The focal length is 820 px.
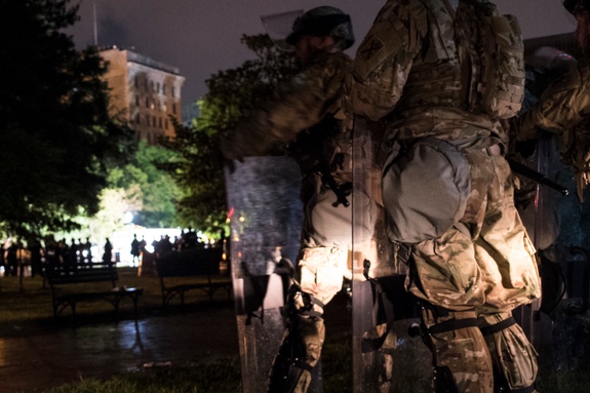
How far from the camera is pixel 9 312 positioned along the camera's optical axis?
14.1 meters

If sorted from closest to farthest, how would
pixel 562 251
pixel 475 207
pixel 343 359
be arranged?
1. pixel 475 207
2. pixel 562 251
3. pixel 343 359

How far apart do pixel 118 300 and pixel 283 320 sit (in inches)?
297

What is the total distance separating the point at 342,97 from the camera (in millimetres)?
4145

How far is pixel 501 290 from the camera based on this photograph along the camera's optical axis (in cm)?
374

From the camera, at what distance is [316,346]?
4.53 m

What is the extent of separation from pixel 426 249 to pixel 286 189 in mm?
1583

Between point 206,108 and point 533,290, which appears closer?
point 533,290

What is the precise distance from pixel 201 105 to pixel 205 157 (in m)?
3.32

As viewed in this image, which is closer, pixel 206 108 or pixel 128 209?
pixel 206 108

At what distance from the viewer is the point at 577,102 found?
14.5ft

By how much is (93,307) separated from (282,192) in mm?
10318

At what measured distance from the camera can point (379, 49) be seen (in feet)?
11.7

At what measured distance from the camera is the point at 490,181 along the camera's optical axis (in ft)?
12.0

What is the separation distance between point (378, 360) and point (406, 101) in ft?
4.16

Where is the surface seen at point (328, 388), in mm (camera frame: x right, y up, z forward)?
(250, -1410, 6049)

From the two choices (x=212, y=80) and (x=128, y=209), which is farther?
(x=128, y=209)

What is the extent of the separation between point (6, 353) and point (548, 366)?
233 inches

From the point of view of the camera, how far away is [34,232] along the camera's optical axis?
20.3 m

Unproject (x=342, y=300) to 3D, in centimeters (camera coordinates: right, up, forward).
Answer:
(90, -196, 1556)

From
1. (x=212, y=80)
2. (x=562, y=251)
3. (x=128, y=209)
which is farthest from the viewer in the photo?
(x=128, y=209)

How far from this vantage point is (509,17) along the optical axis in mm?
3795

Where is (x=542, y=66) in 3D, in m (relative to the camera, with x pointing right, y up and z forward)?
(1.59, 0.84, 5.22)
